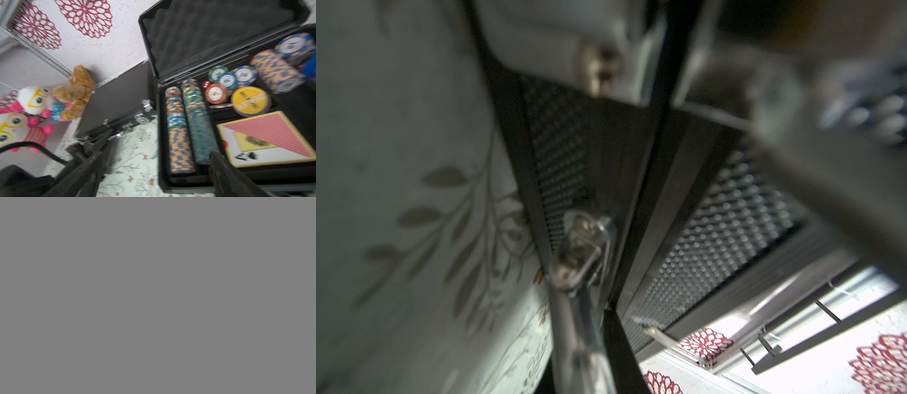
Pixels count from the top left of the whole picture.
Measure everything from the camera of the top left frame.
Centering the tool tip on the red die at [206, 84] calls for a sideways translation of 0.113 metres right.
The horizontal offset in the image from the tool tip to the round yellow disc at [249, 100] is 0.161 metres right.
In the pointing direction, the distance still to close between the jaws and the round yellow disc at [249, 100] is 0.108 metres.
